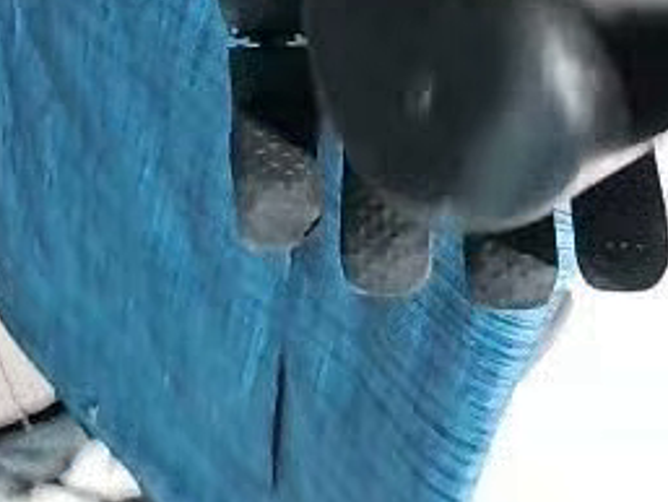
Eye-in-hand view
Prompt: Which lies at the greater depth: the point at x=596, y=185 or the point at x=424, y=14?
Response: I think the point at x=596, y=185.

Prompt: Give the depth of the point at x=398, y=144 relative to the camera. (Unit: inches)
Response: I'd say 3.7 in.

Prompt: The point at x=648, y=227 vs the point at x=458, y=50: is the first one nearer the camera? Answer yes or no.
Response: no

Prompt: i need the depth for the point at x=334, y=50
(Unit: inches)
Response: I'd estimate 3.8 in.

